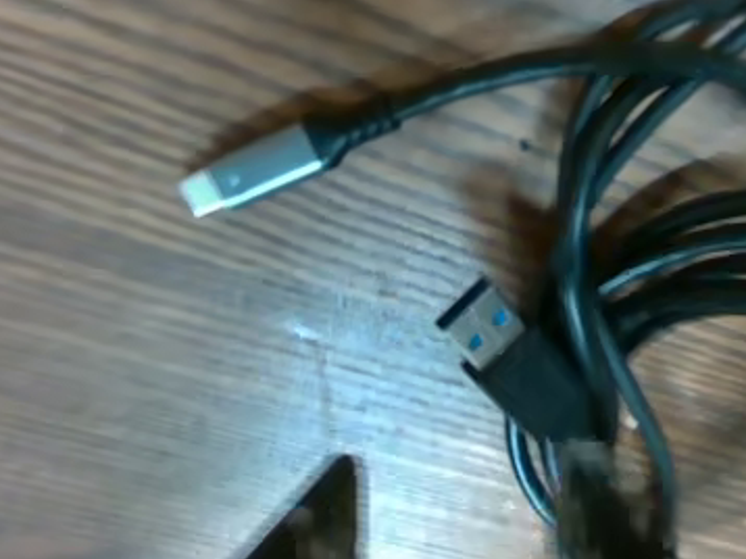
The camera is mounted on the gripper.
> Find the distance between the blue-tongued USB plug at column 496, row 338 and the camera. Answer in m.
0.137 m
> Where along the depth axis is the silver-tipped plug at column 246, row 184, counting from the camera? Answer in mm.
125 mm
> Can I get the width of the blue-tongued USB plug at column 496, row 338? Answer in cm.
1.7 cm
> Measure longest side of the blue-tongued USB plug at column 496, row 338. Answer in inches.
1.6 in
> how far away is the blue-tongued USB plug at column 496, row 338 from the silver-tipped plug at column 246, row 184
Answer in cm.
5.7 cm
